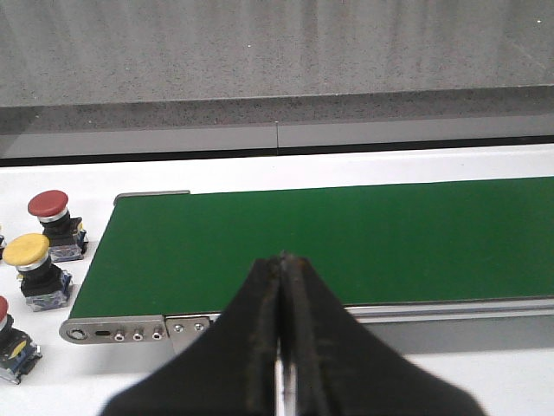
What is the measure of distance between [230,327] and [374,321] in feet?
0.959

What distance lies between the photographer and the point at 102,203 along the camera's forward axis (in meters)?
0.547

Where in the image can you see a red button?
(50, 205)

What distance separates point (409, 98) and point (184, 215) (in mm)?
337

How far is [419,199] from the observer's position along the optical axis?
0.429 metres

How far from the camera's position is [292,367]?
0.302 feet

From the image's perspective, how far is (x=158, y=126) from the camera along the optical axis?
1.924 feet

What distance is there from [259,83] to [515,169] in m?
0.364

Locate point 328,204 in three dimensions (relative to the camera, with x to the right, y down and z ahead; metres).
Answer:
(0.051, 0.014, 0.429)

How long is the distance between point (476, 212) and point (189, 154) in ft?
1.292

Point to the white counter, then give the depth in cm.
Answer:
(52, 390), 35.9 cm

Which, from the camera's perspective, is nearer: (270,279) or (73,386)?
(270,279)

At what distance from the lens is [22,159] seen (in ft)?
2.040

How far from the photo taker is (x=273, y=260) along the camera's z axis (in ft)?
0.359

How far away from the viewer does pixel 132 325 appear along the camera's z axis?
0.329m

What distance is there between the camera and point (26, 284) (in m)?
0.399

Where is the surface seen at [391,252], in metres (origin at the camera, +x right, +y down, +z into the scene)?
(0.100, 0.055, 0.375)

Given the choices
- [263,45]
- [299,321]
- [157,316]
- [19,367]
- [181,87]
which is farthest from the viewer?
[263,45]

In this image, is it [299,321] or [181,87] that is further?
[181,87]

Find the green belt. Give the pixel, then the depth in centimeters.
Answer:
(345, 243), 38.6 centimeters
